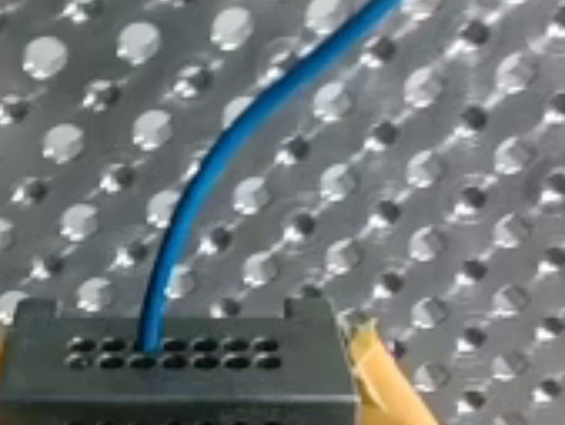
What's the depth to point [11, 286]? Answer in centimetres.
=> The depth is 23.0cm.
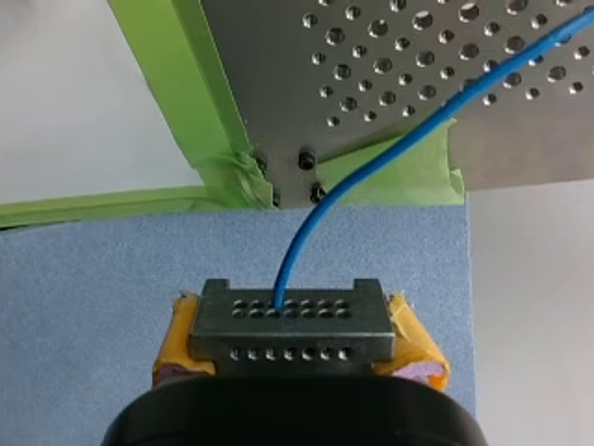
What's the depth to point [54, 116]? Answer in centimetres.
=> The depth is 32.8cm.
